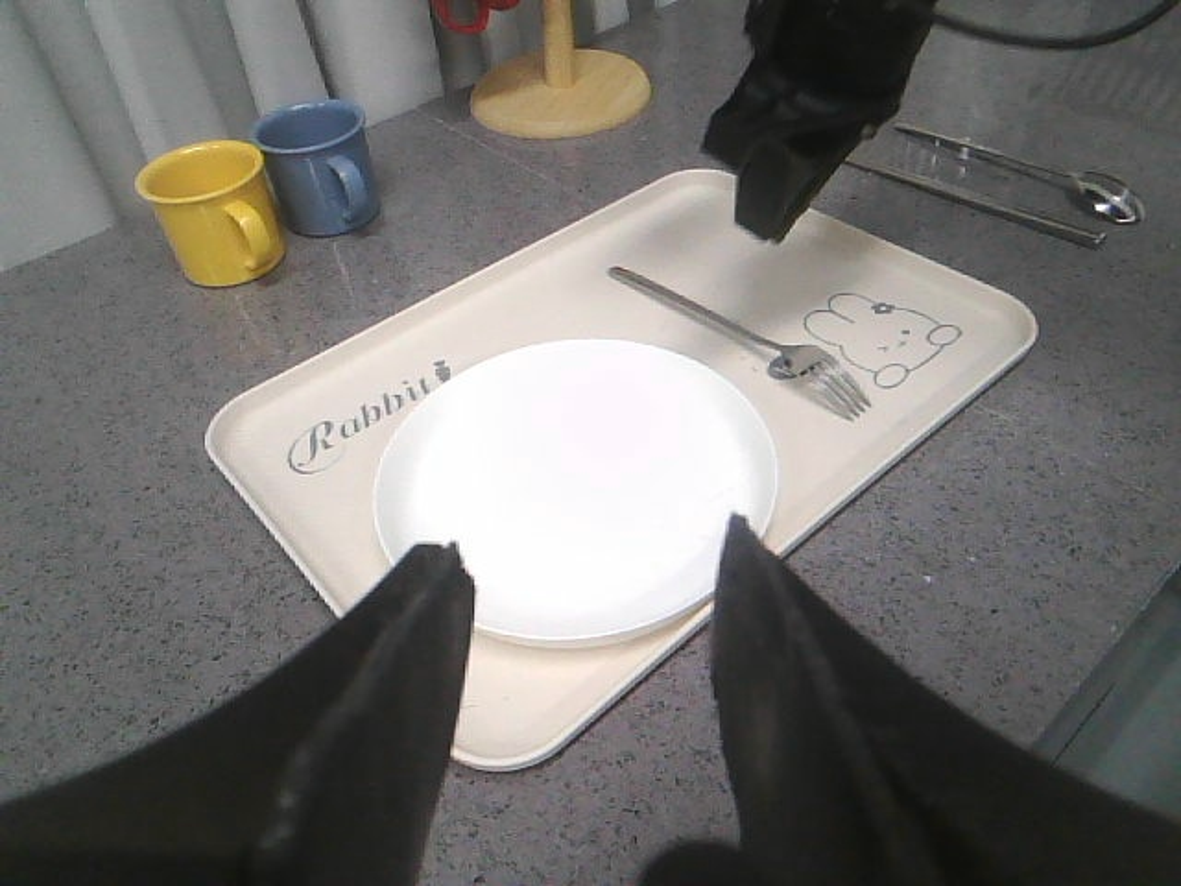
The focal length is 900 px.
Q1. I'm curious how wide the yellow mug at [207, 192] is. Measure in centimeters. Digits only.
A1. 6.5

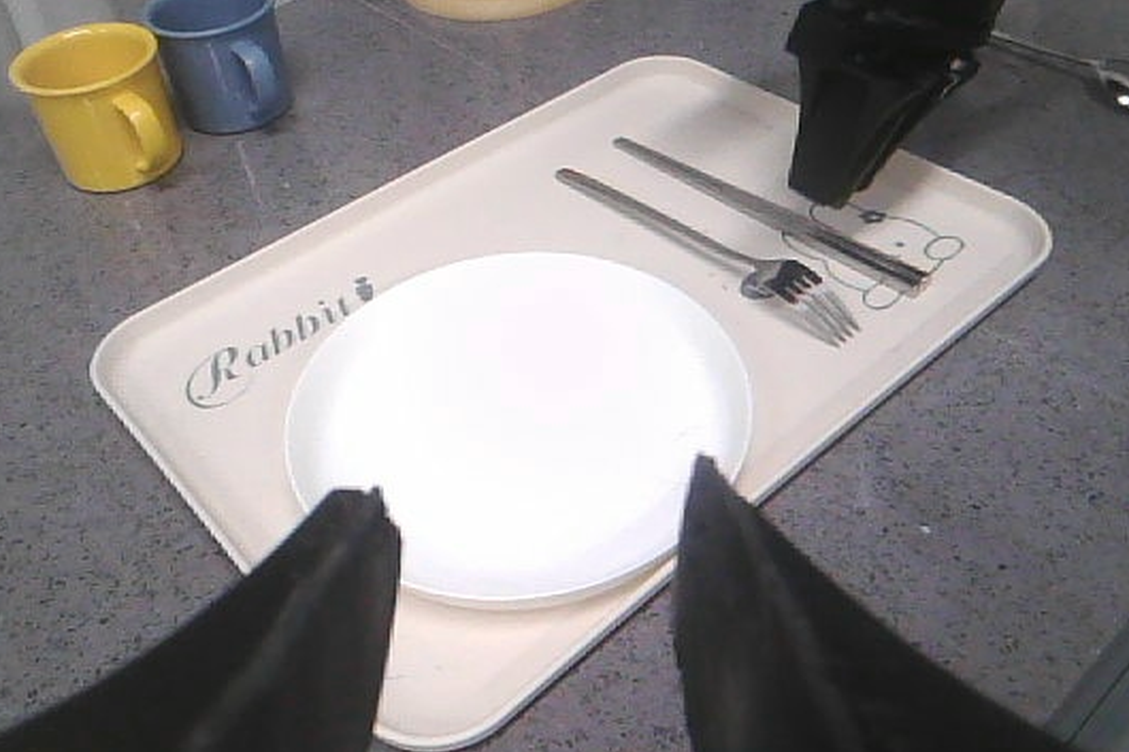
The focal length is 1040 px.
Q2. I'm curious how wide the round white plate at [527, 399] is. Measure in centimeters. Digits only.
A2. 17.8

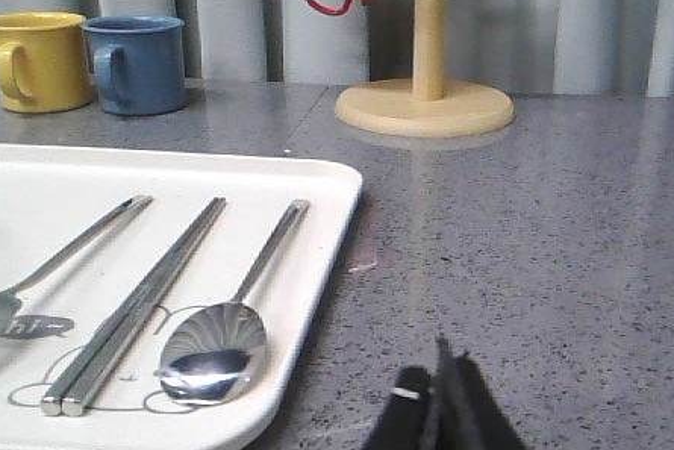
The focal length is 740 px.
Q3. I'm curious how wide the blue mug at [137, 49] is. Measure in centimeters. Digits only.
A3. 6.6

